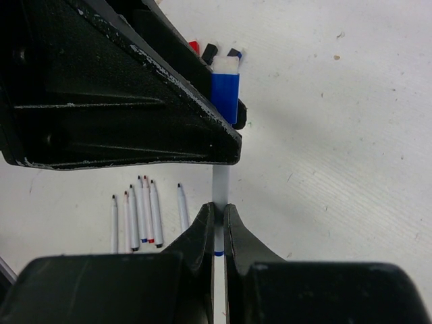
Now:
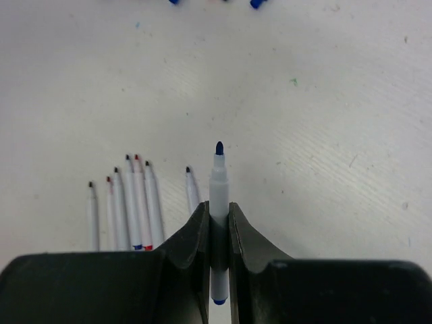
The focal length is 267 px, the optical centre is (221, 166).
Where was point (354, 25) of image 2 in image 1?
[288, 85]
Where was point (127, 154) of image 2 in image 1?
[138, 175]
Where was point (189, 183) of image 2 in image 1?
[179, 195]
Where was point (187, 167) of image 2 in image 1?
[179, 183]
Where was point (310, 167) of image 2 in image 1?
[261, 182]
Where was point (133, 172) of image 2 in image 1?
[142, 187]
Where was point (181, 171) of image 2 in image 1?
[175, 186]
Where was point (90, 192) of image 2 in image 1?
[113, 202]
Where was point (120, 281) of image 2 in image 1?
on the gripper
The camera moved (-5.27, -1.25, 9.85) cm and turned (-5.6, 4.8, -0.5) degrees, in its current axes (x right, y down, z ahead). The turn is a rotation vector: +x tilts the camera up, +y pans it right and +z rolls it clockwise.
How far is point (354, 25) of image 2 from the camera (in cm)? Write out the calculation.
Match in image 1: (288, 85)
Lens distortion: small
Without the rotation = (288, 85) rotated by (5.6, -4.8, 0.5) degrees = (267, 58)
Disparity in x = 267 - 354 = -87 px
Pixels from centre = 267 - 221 = 46 px
Depth = (focal length × move right - pixels from centre × move ahead) / disparity = (267 × (-5.27) - 46 × 9.85) / (-87) = (-1407.09 - 453.1) / (-87) = -1860.19 / (-87) = 21.4 cm
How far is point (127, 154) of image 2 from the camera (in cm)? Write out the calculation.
Match in image 1: (138, 175)
Lens distortion: small
Without the rotation = (138, 175) rotated by (5.6, -4.8, 0.5) degrees = (113, 148)
Disparity in x = 113 - 127 = -14 px
Pixels from centre = 113 - 221 = -108 px
Depth = (focal length × move right - pixels from centre × move ahead) / disparity = (267 × (-5.27) - (-108) × 9.85) / (-14) = (-1407.09 - (-1063.8)) / (-14) = -343.29 / (-14) = 24.5 cm
